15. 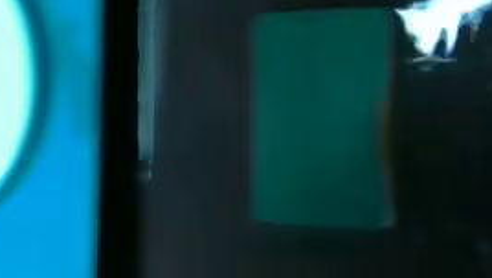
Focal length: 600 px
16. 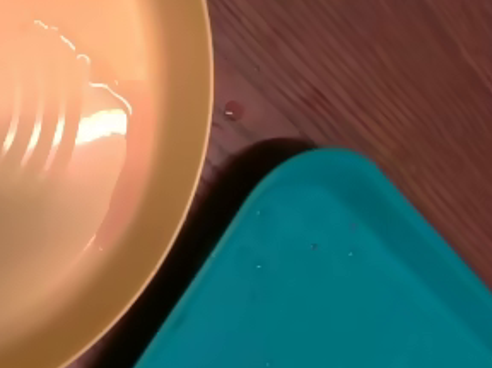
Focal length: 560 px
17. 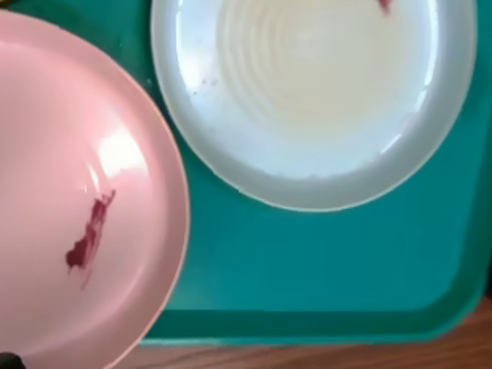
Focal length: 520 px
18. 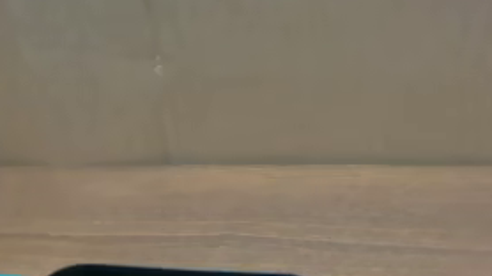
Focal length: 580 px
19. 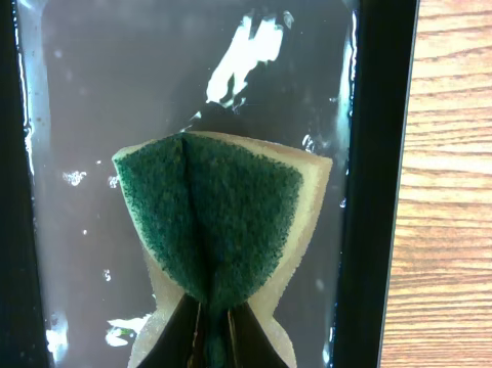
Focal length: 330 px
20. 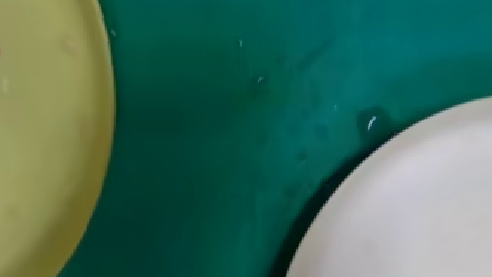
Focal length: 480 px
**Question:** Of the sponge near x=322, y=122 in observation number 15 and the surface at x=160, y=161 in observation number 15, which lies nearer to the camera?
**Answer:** The sponge near x=322, y=122 in observation number 15.

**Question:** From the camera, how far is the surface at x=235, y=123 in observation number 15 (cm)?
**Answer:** 30.0cm.

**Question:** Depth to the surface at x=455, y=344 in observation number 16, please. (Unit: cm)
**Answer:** 31.6cm.

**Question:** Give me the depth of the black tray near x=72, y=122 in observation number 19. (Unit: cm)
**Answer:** 16.8cm.

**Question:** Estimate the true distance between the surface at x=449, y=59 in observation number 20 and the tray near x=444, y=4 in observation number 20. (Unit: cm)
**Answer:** 2.2cm.

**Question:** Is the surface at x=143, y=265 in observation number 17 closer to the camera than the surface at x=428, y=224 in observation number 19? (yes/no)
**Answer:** No.

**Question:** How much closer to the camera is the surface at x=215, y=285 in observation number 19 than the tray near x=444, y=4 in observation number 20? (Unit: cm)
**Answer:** 10.1cm.

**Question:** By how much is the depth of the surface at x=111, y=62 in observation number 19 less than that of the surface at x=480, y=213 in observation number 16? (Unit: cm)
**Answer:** 15.5cm.

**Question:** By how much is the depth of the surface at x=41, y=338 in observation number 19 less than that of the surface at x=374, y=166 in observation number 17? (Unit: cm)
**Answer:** 12.9cm.

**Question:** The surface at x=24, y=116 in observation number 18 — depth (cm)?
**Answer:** 66.5cm.

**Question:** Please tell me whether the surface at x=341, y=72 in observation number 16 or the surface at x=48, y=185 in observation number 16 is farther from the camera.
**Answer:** The surface at x=341, y=72 in observation number 16.

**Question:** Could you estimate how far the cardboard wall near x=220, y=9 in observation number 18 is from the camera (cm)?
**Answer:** 58.7cm.

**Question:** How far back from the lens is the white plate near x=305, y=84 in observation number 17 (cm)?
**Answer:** 29.7cm.

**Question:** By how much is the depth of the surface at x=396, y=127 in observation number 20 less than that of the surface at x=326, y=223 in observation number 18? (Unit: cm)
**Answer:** 33.1cm.

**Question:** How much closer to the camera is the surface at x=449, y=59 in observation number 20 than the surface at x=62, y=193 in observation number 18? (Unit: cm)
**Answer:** 41.6cm.

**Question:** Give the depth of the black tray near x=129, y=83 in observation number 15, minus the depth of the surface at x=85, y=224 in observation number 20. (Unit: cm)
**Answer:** 12.7cm.

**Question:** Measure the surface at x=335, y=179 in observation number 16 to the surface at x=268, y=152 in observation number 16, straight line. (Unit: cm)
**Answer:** 3.2cm.

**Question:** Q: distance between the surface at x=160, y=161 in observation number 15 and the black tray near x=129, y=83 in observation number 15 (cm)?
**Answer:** 4.4cm.

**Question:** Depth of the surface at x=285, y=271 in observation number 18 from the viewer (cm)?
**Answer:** 44.7cm.

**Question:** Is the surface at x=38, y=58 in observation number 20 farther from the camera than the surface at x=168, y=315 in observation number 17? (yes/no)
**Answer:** No.

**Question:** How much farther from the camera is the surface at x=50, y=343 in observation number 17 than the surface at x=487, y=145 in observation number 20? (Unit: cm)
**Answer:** 8.8cm.

